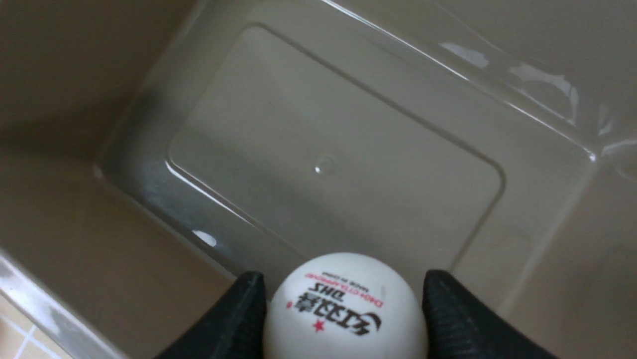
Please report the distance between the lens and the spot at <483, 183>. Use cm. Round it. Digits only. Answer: 23
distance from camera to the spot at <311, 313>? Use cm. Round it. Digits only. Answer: 9
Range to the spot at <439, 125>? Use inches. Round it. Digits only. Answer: 10
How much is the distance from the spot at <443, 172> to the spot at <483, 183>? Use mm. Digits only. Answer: 21
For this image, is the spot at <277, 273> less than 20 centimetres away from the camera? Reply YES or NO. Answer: NO.
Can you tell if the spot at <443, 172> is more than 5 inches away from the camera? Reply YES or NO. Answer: YES.
